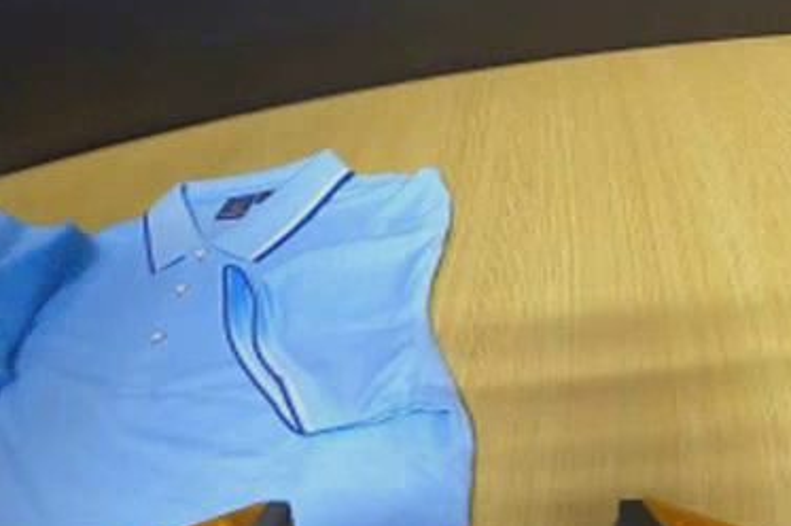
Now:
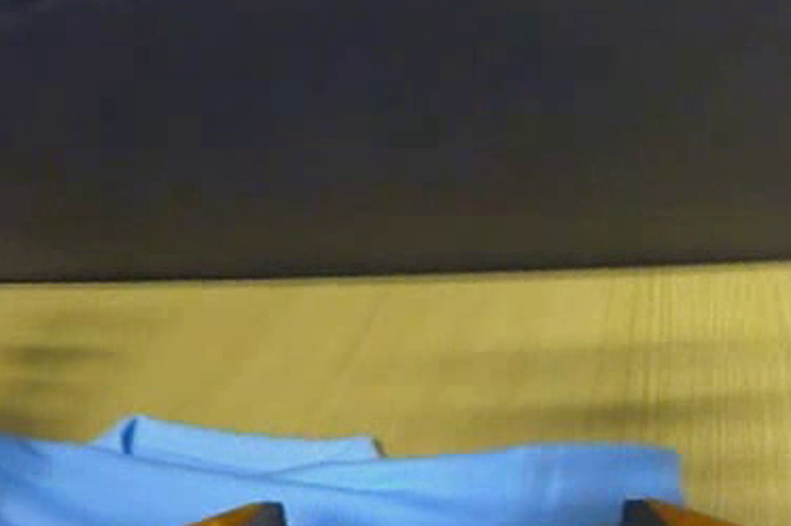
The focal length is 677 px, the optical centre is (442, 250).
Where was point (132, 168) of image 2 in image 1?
[168, 46]
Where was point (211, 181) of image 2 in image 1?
[218, 48]
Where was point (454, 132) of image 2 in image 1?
[355, 3]
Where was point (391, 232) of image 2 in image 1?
[325, 69]
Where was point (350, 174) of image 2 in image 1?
[300, 34]
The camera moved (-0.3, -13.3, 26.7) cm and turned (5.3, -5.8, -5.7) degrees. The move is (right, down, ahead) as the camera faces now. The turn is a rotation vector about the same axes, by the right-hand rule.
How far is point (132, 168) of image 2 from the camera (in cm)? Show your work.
Same point in image 1: (168, 46)
Lens distortion: too large to triangulate
Depth by eye ≈ 35.5 cm
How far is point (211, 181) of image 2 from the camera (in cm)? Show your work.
Same point in image 1: (218, 48)
Lens distortion: too large to triangulate
Depth by eye ≈ 35.4 cm
